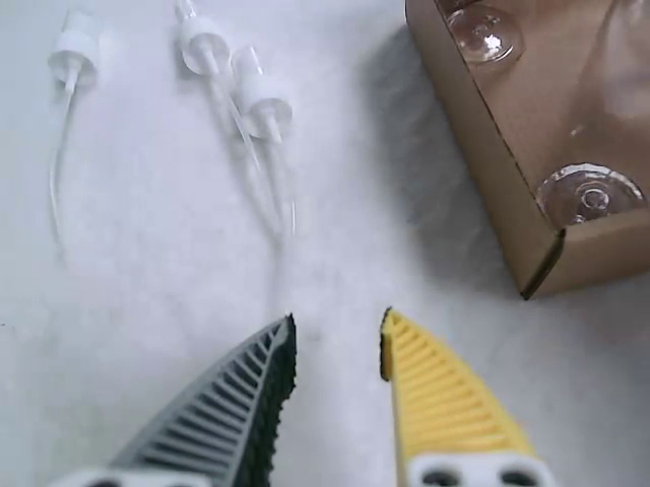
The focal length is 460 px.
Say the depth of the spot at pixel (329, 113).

8.3 inches

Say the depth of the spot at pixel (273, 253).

7.4 inches

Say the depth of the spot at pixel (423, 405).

4.1 inches

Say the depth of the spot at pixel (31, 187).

8.5 inches

